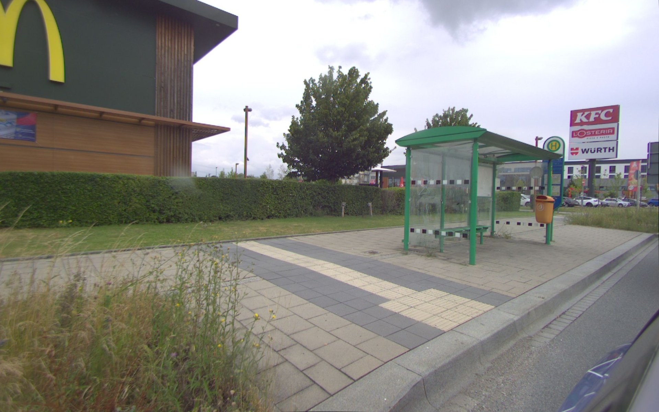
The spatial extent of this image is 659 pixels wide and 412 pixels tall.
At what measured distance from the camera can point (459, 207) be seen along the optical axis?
2098cm

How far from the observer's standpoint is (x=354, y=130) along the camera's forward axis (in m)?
13.1

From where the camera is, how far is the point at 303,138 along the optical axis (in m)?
14.3

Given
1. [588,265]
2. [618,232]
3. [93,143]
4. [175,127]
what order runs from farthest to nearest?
[175,127] → [93,143] → [618,232] → [588,265]

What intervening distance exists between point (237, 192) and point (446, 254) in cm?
729

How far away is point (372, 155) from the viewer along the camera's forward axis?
14232 mm

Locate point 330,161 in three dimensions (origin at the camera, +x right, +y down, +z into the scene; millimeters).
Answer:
(232, -1888, 16384)

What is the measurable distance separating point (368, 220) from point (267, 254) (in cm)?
667

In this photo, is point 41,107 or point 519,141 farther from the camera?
point 41,107

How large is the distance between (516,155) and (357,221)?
210 inches

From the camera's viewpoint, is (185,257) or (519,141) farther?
(519,141)

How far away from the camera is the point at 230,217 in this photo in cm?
1166

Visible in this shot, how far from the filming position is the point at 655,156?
29.6m

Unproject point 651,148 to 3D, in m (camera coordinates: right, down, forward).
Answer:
(28.51, -4.54, 29.76)

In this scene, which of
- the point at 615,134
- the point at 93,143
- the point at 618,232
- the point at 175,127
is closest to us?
the point at 618,232

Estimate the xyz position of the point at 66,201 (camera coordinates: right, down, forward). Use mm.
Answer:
(-6592, -21, 8678)

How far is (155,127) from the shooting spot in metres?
15.5

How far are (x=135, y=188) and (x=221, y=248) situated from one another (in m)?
4.48

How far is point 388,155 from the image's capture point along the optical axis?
49.3ft

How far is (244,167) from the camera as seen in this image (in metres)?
19.5

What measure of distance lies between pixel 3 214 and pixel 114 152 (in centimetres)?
708

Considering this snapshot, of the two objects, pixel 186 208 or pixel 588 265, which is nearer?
pixel 588 265

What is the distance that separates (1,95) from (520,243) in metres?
16.9
